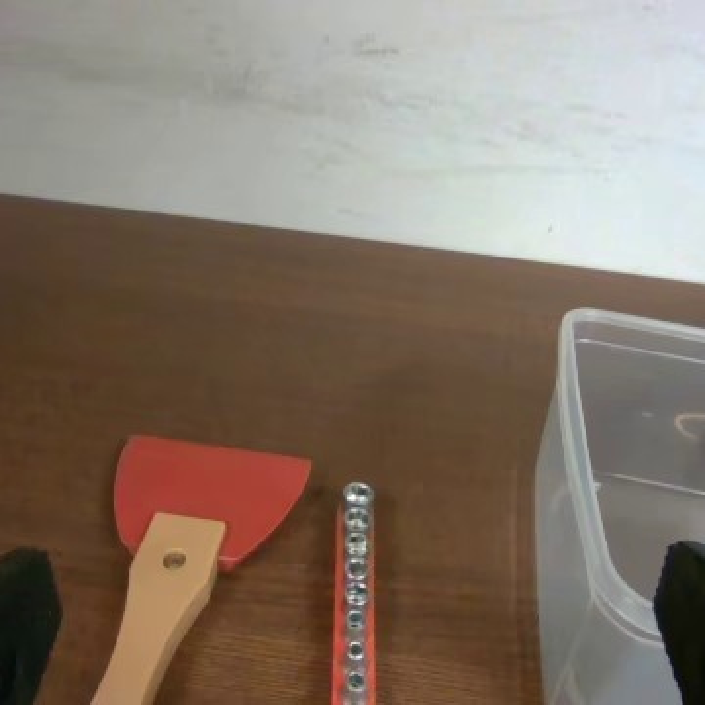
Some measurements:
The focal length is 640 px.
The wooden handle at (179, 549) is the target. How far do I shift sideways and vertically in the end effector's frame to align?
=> 79 millimetres to the left, then 126 millimetres down
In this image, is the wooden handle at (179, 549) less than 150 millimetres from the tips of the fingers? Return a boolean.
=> False
